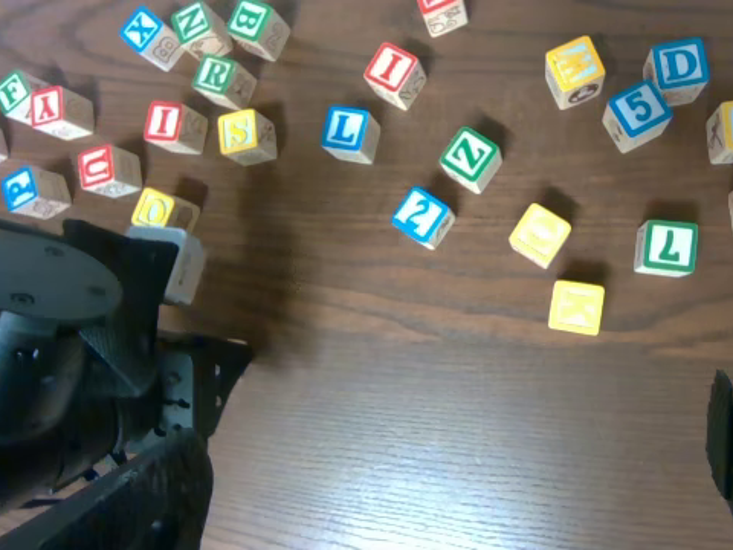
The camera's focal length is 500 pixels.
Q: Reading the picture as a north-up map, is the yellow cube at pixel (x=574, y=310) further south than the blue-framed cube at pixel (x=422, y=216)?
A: yes
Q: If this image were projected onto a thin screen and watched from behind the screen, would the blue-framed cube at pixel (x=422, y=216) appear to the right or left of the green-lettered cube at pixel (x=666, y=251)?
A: right
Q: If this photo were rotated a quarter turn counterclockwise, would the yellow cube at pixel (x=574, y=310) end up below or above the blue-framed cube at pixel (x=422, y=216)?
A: above
